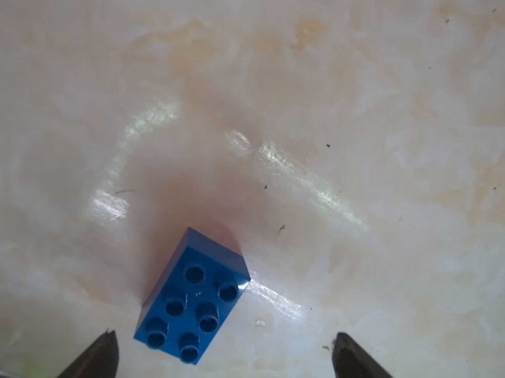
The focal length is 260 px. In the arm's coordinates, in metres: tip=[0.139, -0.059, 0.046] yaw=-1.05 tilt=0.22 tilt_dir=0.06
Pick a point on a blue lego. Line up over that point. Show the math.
Blue lego: at (205, 278)
Where the gripper would land: (218, 312)
Gap right in the image ≈ -0.005 m
Gap up in the image ≈ 0.015 m
Image right, in the arm's axes = (cos(yaw), sin(yaw)) = (cos(-1.05), sin(-1.05)) = (0.498, -0.867)
Image up, in the arm's axes = (-sin(yaw), cos(yaw)) = (0.867, 0.498)
Move = gap right × image right + gap up × image up = -0.005 × (0.498, -0.867) + 0.015 × (0.867, 0.498) = (0.011, 0.012) m
Goal = tip + move = (0.139, -0.059) + (0.011, 0.012) = (0.150, -0.047) m
Length of the move = √(0.011² + 0.012²) = 0.016 m
Already lined up (within 0.02 m)? 0.016 < 0.02, so yes
